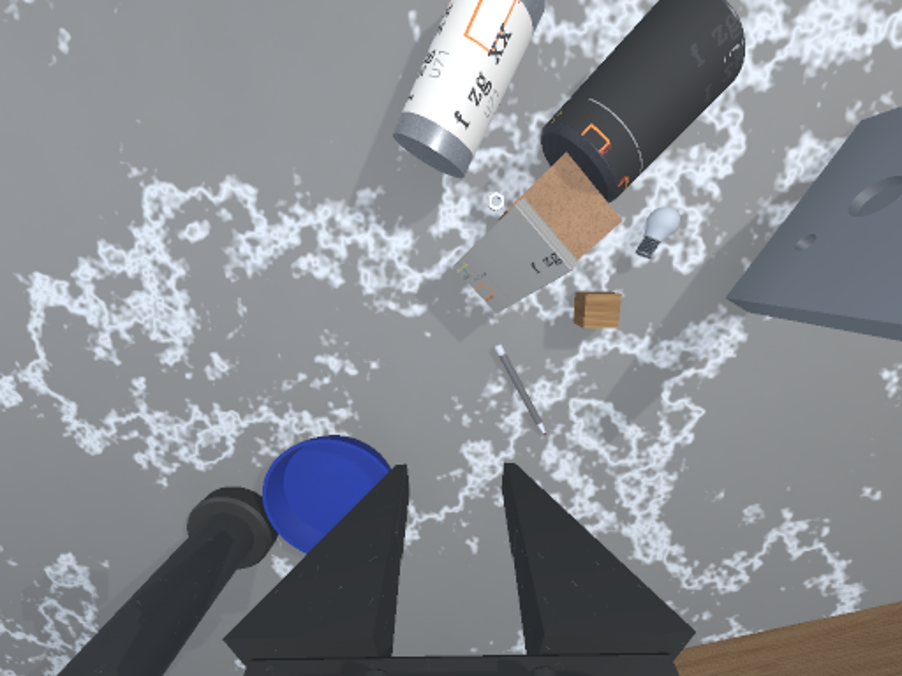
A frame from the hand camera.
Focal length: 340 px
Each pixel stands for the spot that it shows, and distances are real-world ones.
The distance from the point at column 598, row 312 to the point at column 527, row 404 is 4.2 inches.
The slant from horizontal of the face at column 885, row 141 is 90 degrees.
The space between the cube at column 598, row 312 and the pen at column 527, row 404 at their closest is 2.6 inches.
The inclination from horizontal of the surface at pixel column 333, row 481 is 0 degrees.
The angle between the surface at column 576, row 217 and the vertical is 90 degrees.
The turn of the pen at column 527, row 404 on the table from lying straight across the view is 61 degrees.
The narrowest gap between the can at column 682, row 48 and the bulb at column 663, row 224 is 1.5 inches.
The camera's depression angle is 77 degrees.
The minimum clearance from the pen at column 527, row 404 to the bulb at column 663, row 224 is 5.4 inches.
